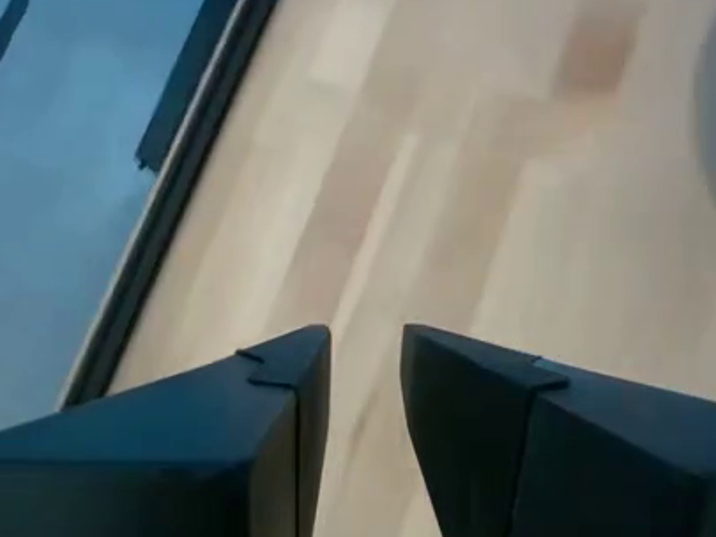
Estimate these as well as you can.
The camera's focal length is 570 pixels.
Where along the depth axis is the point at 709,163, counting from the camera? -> 40.8 centimeters
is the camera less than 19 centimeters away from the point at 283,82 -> No
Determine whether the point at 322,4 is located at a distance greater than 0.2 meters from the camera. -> Yes
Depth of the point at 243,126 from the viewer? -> 46.4 centimeters
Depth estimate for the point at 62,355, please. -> 135.3 centimeters
